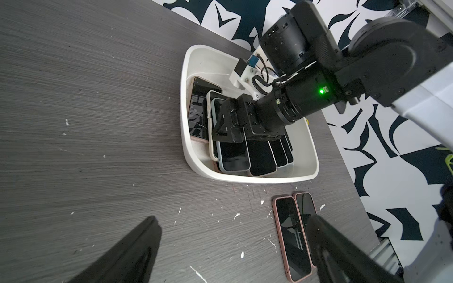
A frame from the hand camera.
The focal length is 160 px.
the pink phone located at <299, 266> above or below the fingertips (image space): below
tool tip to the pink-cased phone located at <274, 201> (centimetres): 30.1
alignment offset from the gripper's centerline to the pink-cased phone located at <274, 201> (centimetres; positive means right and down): [10.2, 20.1]
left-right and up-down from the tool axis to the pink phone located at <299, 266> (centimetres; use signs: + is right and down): [14.5, 28.9]
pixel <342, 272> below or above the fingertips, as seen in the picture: below
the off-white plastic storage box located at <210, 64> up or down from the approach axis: up
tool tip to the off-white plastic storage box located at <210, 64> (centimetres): 35.8
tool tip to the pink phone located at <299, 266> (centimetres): 34.4
